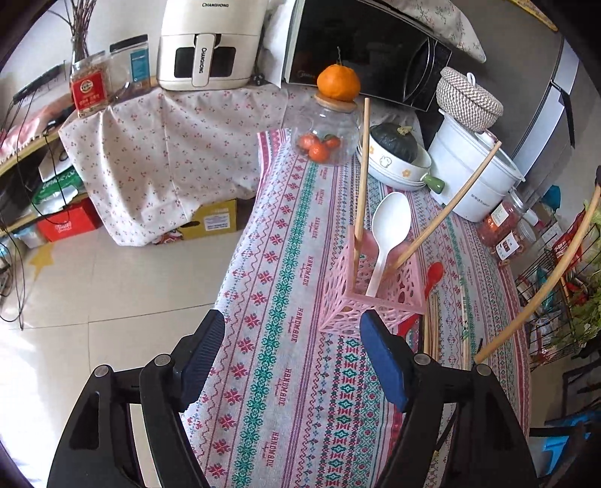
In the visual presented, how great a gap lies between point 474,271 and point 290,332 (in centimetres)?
38.6

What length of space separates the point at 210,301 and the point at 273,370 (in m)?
0.402

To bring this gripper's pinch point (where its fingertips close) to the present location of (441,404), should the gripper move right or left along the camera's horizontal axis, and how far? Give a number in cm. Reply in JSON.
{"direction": "right", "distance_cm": 4.6}

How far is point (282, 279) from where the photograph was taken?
280 millimetres

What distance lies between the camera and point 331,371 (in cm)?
22.6

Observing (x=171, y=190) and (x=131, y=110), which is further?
(x=171, y=190)

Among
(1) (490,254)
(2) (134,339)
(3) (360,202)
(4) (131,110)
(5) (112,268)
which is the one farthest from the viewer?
(5) (112,268)

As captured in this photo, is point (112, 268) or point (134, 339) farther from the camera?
point (112, 268)

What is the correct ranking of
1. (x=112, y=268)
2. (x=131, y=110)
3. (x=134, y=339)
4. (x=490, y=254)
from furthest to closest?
(x=112, y=268), (x=134, y=339), (x=490, y=254), (x=131, y=110)

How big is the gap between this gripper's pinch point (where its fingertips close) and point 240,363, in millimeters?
128

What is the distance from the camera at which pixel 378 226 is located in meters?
0.202

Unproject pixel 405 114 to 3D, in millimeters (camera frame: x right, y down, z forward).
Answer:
(359, -447, 581)

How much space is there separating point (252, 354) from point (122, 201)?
469 millimetres

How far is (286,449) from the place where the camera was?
169mm

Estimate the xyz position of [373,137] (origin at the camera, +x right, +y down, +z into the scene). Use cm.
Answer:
(15.8, -23.0, 39.7)

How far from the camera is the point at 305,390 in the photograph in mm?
210

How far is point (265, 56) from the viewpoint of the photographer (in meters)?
0.393

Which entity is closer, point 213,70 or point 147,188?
point 213,70

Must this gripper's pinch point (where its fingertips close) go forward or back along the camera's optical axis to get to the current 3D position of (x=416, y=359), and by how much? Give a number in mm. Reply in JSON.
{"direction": "back", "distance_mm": 60}

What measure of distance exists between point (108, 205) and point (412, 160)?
2.320 ft

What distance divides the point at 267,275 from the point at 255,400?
0.483ft

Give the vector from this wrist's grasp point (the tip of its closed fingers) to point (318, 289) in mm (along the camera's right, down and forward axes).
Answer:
(30, 10, 152)

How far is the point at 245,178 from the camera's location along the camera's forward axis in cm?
62.1

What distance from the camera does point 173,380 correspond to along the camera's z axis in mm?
64

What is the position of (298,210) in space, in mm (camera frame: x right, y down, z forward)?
(7, -66, 347)

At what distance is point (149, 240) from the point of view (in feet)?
1.750

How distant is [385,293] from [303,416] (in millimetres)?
163
